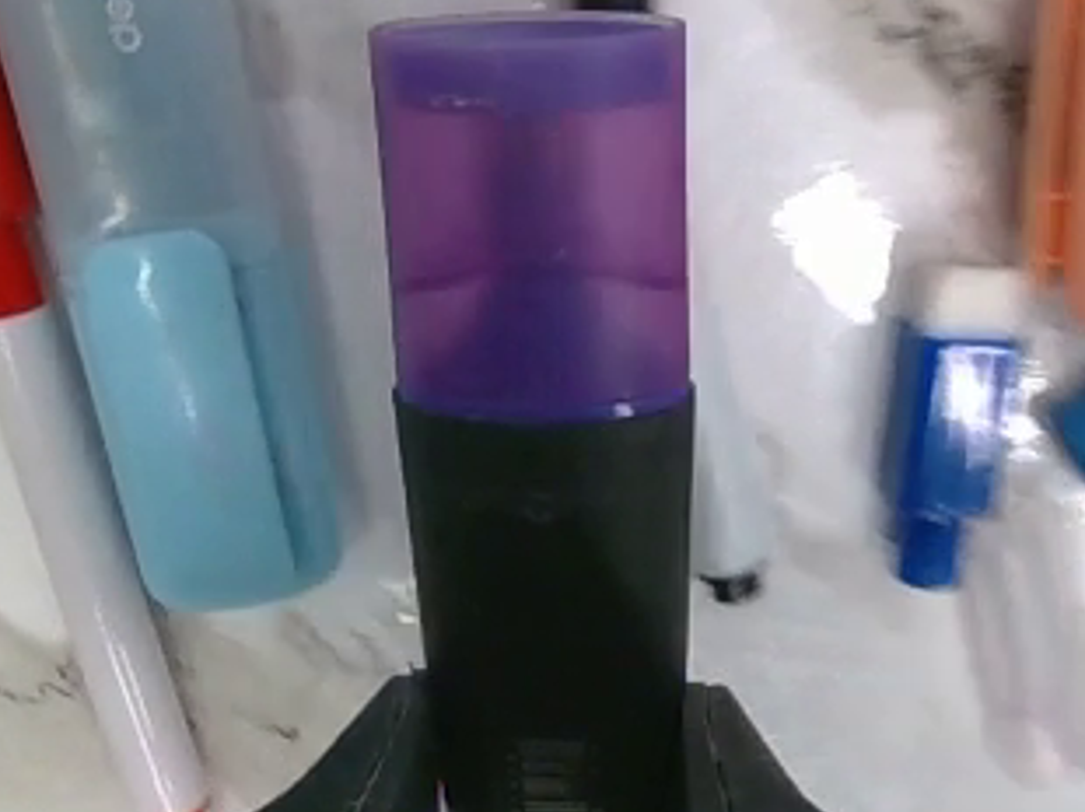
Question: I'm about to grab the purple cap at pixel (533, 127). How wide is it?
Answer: Somewhere near 2.5 cm.

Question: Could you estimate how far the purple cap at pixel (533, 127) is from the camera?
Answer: Depth: 10.5 cm.

